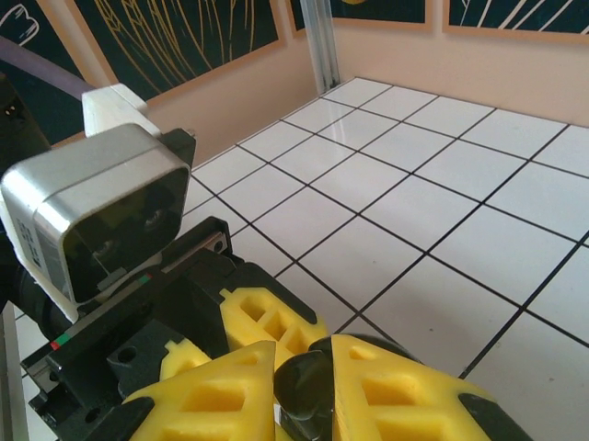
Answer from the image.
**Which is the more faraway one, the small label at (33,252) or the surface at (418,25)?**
the surface at (418,25)

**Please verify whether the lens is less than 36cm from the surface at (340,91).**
no

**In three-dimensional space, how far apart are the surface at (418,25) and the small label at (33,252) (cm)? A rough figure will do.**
64cm

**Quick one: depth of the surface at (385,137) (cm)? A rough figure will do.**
56cm

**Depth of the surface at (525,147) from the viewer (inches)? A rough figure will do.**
18in

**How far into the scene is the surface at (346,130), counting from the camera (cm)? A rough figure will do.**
60cm

